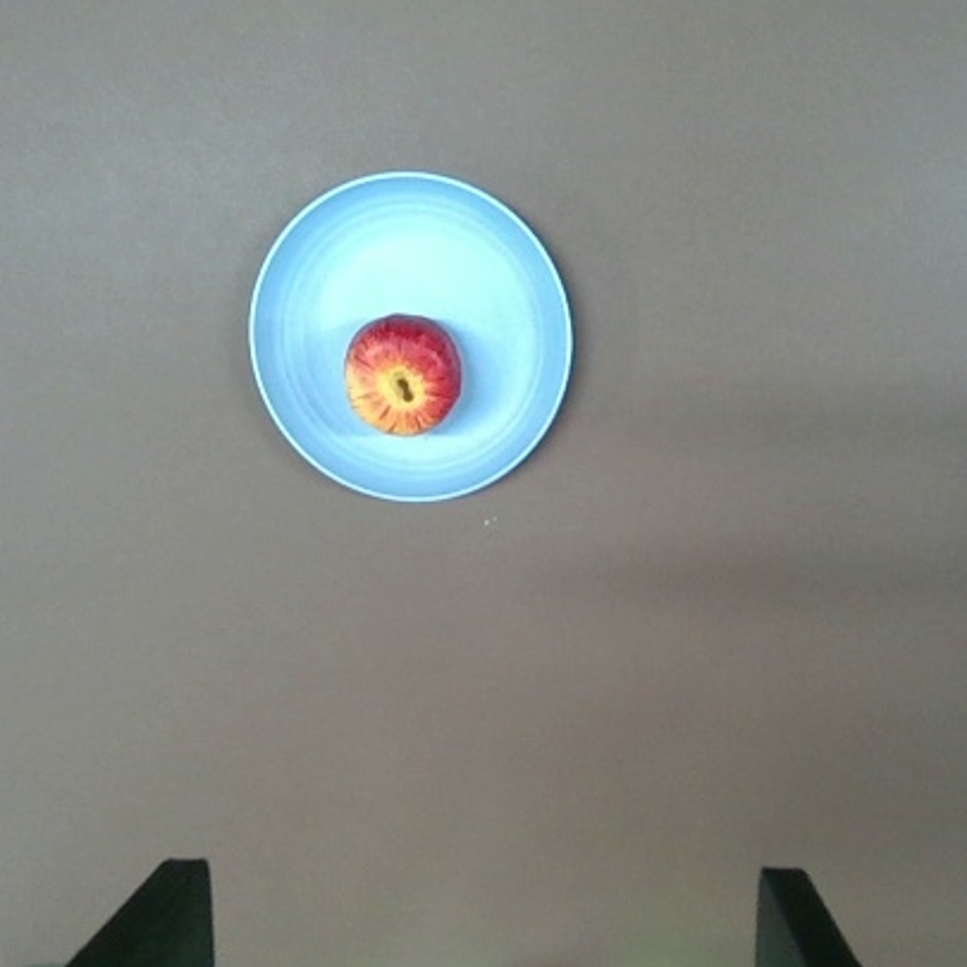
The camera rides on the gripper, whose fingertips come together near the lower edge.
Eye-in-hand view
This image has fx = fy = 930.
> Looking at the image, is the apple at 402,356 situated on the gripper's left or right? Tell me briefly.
Hmm, left.
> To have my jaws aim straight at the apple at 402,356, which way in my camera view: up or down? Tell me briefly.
Looks like up.
